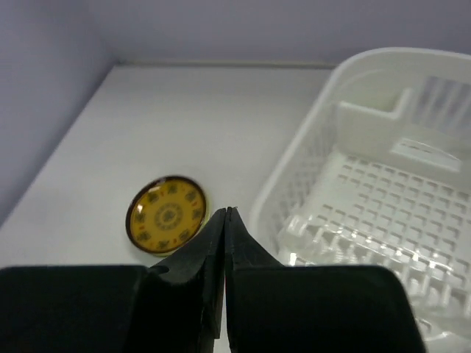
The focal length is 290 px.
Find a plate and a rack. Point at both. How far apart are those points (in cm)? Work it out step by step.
Plate: at (166, 214), depth ≈ 51.0 cm
Rack: at (383, 198), depth ≈ 46.0 cm
Difference in the image plane ≈ 35.7 cm
Depth difference = 51.0 - 46.0 = 5.0 cm
Total distance = √(difference in the image plane² + depth difference²) = √(35.7² + 5.0²) = 36.0 cm
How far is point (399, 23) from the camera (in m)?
0.540
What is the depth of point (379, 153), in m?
0.478
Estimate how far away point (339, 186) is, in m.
0.487
